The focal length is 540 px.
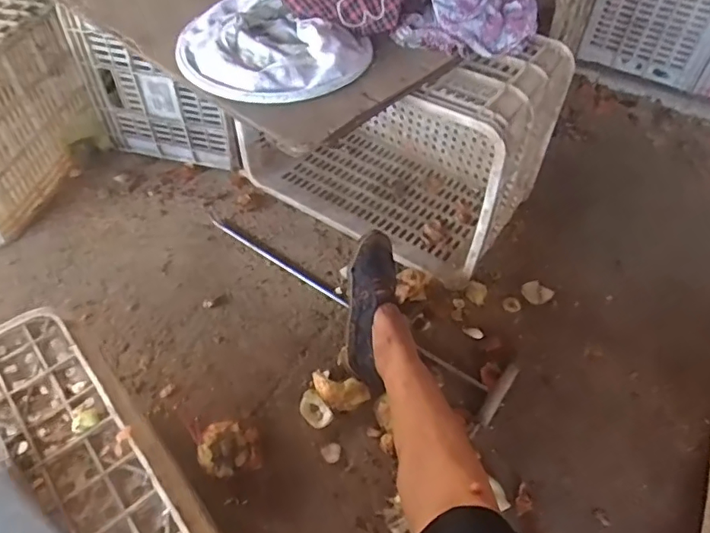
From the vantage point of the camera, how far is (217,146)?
105.9 cm

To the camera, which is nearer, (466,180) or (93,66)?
(93,66)

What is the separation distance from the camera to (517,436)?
742mm

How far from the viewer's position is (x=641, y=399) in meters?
0.797

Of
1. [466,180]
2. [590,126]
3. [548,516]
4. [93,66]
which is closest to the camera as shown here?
[548,516]

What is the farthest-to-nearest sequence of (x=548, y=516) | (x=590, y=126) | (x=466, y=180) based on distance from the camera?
(x=590, y=126) > (x=466, y=180) > (x=548, y=516)

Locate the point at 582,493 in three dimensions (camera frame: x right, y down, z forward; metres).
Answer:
(0.301, 0.300, 0.707)

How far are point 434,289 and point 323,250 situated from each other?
0.689 feet

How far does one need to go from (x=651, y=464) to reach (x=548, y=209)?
1.550 feet

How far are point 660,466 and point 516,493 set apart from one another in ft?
0.696

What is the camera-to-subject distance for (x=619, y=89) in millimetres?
1288

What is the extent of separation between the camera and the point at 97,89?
0.989 m

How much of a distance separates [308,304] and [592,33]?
928 mm

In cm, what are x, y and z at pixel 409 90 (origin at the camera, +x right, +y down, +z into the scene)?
(7.3, -23.8, 72.5)

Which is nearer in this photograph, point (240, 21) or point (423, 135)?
point (240, 21)

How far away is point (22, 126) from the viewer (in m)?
0.946

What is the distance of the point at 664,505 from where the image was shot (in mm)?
706

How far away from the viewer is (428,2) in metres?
0.766

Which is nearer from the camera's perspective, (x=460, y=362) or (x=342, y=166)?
(x=460, y=362)

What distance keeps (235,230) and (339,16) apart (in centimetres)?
45.9

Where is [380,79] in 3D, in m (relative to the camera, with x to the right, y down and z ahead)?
(0.034, -0.249, 0.715)

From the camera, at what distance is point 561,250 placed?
994 mm

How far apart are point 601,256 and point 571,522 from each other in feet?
1.558
